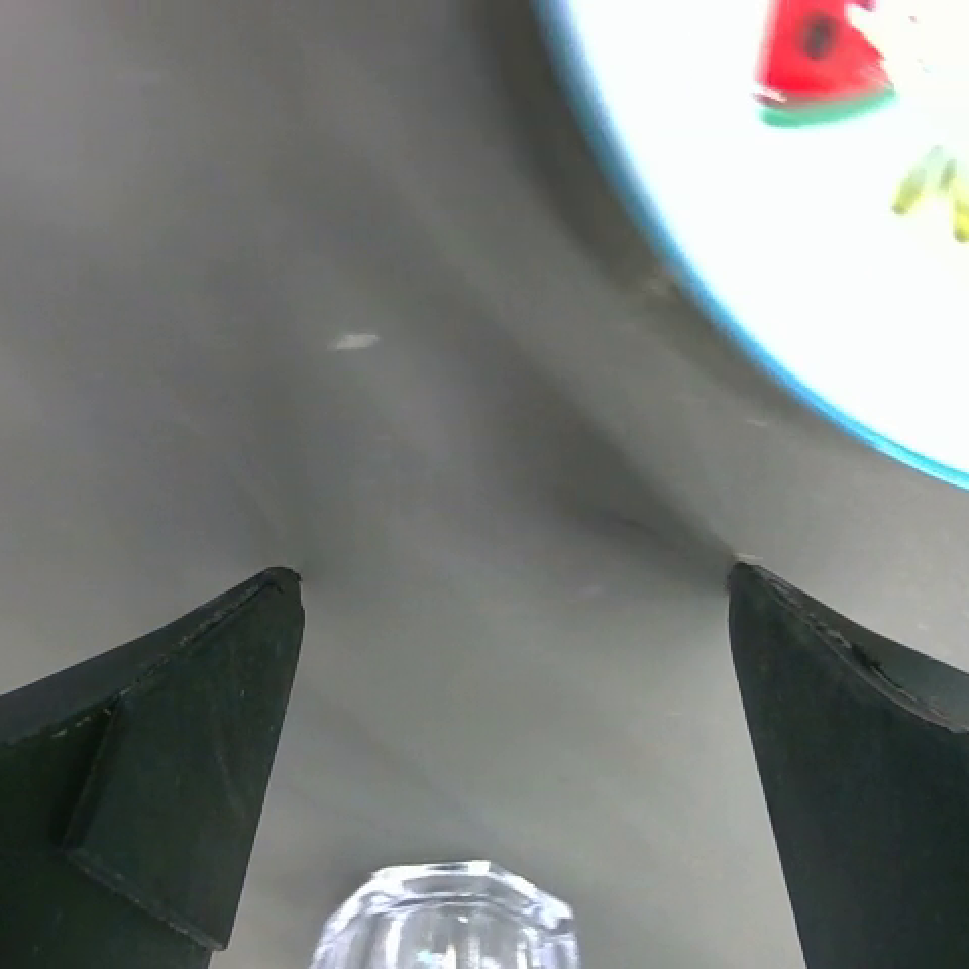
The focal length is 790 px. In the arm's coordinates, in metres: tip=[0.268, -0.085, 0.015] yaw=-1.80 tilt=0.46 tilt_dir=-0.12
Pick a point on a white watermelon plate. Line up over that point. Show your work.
White watermelon plate: at (901, 223)
Spot straight below the gripper: (513, 577)
Error right in the picture ≈ 0.060 m
Error up in the picture ≈ 0.065 m
Picture right, in the arm's axes = (cos(yaw), sin(yaw)) = (cos(-1.80), sin(-1.80)) = (-0.227, -0.974)
Picture up, in the arm's axes = (-sin(yaw), cos(yaw)) = (0.974, -0.227)
Move = error right · picture right + error up · picture up = 0.060 · (-0.227, -0.974) + 0.065 · (0.974, -0.227) = (0.050, -0.073) m
New position = tip + move = (0.268, -0.085) + (0.050, -0.073) = (0.318, -0.158) m
Distance to move = √(0.050² + (-0.073)²) = 0.088 m
Already lined up (within 0.02 m)? 0.088 ≥ 0.02, so no
